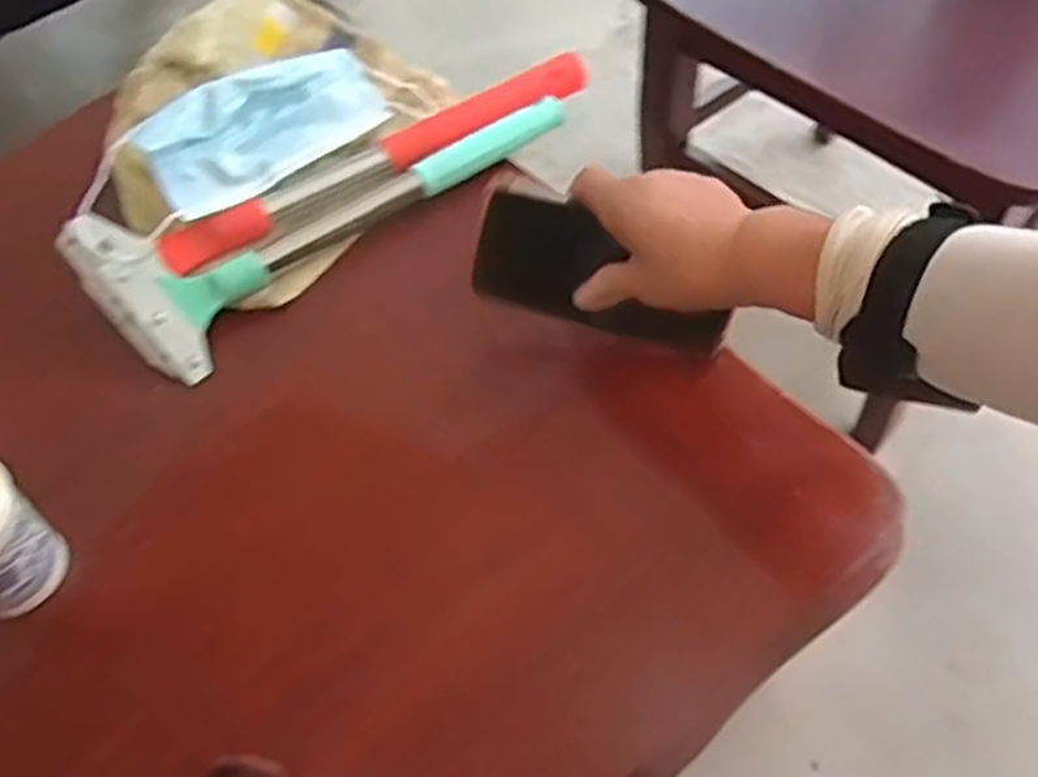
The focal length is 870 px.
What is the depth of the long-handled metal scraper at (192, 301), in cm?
60.8
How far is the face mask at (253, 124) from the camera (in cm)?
60.4
